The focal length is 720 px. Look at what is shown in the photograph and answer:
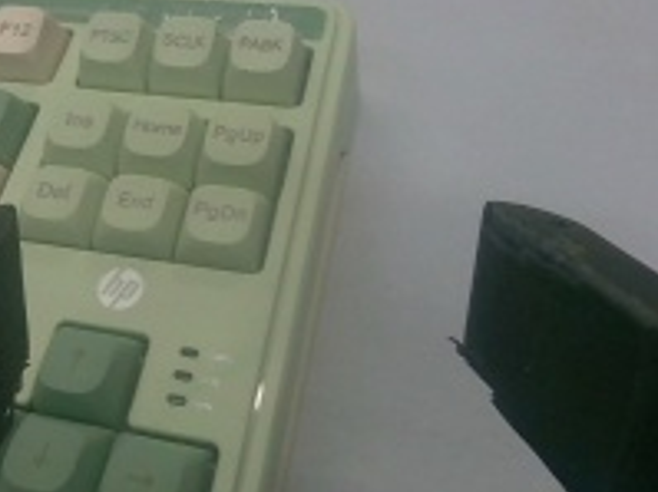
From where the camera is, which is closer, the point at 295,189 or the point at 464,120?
the point at 295,189

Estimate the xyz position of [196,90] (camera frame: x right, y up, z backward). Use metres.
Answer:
(-0.032, 0.037, -0.169)

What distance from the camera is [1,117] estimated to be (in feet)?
0.520

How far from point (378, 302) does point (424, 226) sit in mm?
26

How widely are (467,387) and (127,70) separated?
0.108m

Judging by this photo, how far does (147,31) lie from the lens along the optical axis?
171 mm

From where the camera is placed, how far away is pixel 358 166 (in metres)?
0.201

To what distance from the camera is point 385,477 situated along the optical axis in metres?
0.155

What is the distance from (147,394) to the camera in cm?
13.3

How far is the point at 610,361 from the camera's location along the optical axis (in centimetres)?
8.3

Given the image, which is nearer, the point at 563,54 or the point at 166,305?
the point at 166,305

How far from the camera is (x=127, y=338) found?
13.7cm

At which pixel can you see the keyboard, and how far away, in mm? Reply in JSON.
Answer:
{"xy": [160, 173], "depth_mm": 156}

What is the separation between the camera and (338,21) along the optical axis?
187 mm

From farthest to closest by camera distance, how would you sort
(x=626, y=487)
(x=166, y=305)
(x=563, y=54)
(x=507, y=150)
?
(x=563, y=54) > (x=507, y=150) > (x=166, y=305) > (x=626, y=487)

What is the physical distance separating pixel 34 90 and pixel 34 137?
0.015m

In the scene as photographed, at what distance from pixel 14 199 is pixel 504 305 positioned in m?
0.110

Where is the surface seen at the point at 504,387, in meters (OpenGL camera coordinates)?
(0.023, -0.019, -0.101)
